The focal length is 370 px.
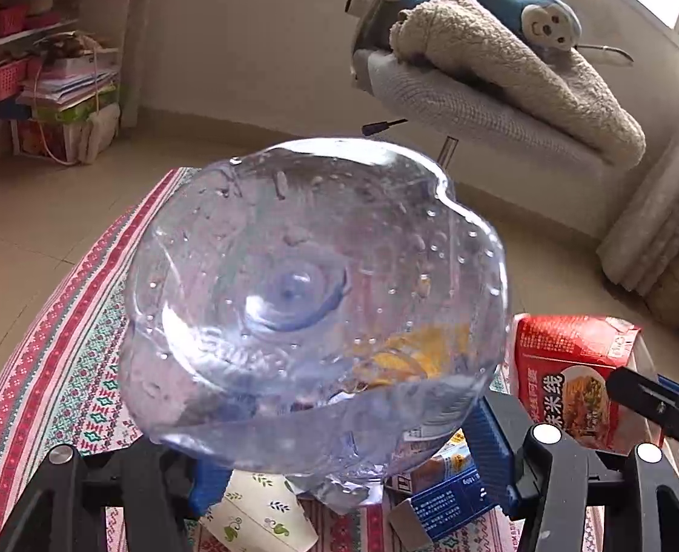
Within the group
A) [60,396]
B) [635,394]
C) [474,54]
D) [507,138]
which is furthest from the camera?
[507,138]

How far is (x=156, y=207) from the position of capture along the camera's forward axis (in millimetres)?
480

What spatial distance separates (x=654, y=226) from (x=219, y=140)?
5.528 ft

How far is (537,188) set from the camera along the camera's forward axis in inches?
51.39

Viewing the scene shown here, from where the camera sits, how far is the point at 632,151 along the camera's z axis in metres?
0.532

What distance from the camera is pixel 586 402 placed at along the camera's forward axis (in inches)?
6.53

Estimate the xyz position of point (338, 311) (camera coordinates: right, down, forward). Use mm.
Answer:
(0, 7, 77)

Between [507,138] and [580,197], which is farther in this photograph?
[580,197]

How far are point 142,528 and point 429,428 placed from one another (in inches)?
2.32

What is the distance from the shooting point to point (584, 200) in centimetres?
130.4

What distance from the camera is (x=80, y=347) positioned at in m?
0.296

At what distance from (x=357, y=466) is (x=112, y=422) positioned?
0.288 m

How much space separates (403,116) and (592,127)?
33.3 centimetres

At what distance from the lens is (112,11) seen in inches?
32.96

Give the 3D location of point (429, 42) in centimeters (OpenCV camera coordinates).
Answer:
(12.3, -32.4, 43.6)

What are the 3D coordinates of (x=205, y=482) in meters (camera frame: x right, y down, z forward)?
(-0.030, 0.046, 0.070)

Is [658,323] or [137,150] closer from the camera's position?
[137,150]

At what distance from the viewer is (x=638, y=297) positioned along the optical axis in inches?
51.27

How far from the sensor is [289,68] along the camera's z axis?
1086mm

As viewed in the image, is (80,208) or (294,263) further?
(80,208)

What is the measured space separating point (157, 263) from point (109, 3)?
1377 mm

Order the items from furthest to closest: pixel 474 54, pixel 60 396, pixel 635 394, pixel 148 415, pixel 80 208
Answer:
pixel 80 208, pixel 474 54, pixel 60 396, pixel 635 394, pixel 148 415

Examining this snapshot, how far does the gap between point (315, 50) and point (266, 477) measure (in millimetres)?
1194
